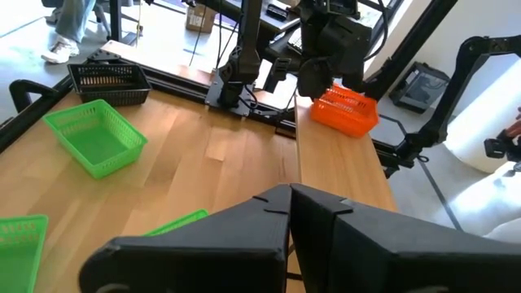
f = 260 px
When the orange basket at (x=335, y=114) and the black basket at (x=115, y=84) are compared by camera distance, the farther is the black basket.
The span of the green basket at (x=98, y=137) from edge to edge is 16.1 cm.
